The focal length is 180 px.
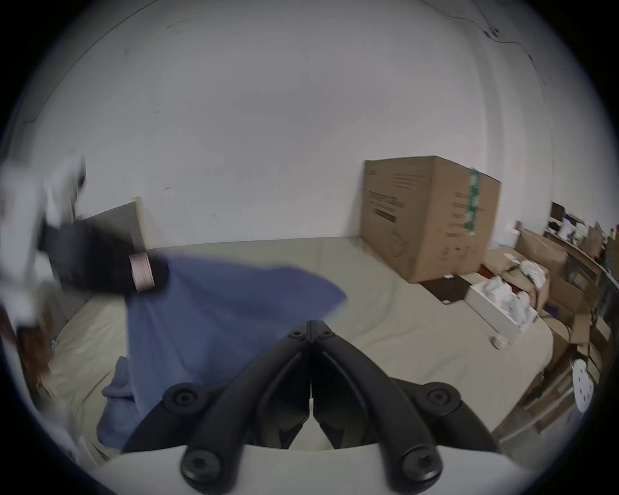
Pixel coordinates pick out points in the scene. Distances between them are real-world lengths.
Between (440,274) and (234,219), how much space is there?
1132 millimetres

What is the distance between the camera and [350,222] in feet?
3.820

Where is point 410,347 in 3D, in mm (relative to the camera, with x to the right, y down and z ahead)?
(257, 252, 374)

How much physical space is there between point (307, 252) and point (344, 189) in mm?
468

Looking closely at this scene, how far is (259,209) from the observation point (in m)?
1.046

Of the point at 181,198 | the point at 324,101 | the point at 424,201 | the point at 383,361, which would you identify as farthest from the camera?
the point at 181,198

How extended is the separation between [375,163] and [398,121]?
0.426 metres

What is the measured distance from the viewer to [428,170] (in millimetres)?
514

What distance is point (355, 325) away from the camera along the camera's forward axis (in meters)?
0.465

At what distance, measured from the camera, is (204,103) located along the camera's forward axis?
74.1cm

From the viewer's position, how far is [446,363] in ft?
1.002

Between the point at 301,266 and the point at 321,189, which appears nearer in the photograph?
the point at 301,266

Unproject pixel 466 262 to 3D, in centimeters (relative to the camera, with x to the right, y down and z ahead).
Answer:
(74.6, 7.1, 65.9)

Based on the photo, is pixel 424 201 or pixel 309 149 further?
pixel 309 149

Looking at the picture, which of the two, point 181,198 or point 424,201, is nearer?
point 424,201

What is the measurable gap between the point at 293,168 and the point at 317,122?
316 millimetres

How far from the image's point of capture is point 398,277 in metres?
0.698

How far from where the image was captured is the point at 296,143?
0.934 m

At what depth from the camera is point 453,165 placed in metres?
0.480

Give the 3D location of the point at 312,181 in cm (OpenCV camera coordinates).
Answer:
(2.1, -39.1, 103.0)

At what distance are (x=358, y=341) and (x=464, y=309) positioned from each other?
0.426 metres

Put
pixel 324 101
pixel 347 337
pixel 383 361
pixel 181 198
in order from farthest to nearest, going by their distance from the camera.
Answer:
pixel 181 198
pixel 324 101
pixel 347 337
pixel 383 361

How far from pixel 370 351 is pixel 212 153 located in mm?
1177
